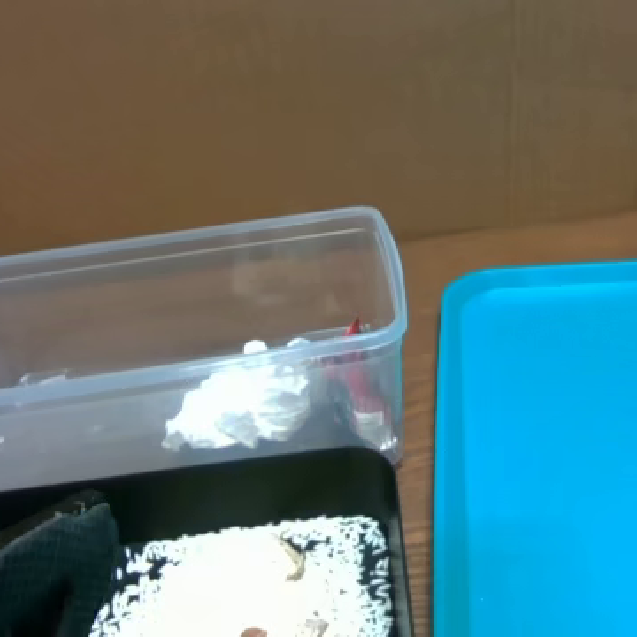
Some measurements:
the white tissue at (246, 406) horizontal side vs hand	left
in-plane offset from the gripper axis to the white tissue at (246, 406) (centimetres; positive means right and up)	(-7.2, -9.1)
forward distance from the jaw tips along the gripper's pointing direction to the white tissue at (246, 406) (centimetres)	16.5
